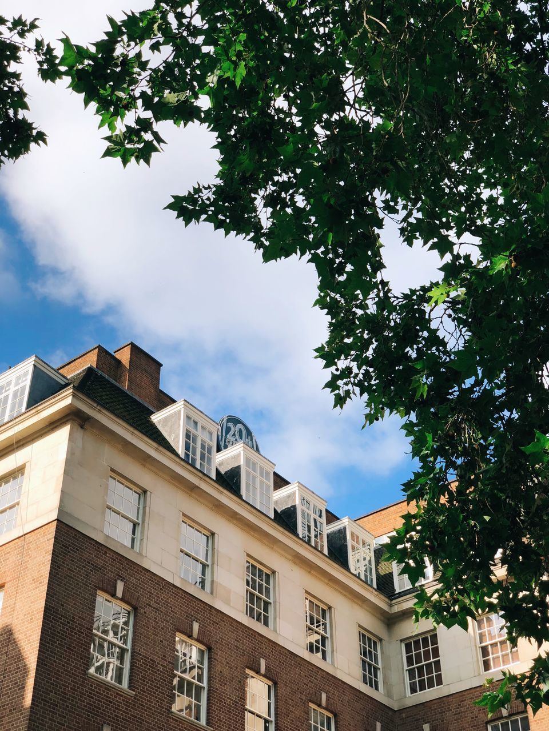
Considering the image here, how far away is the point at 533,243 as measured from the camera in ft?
35.8

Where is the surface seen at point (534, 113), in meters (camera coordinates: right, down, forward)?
(3.41, -3.30, 11.62)

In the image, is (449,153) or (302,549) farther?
(302,549)

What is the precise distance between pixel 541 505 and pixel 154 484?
44.5ft

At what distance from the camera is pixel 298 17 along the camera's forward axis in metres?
11.8

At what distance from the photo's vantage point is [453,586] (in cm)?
1295

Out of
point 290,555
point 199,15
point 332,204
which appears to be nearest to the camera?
point 332,204

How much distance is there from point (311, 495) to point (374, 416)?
58.0 ft

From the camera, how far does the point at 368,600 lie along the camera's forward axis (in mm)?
29844

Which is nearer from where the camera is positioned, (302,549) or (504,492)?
(504,492)

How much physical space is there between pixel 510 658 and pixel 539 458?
1989 centimetres

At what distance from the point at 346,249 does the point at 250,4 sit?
11.5 feet

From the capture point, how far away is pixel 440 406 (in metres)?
12.2

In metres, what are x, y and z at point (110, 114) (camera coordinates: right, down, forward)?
(-2.18, -3.34, 11.80)

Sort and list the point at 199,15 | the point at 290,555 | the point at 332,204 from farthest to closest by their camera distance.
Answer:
1. the point at 290,555
2. the point at 199,15
3. the point at 332,204

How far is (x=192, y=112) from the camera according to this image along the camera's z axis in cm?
1167

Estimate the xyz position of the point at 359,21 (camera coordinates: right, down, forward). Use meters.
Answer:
(1.04, -4.20, 10.84)

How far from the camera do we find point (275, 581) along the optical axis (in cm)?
2656

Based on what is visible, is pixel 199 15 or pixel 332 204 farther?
pixel 199 15

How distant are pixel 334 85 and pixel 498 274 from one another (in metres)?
3.23

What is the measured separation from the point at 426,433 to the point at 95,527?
36.8 feet

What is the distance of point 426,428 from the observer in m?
12.6

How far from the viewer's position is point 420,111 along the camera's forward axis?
11062 mm
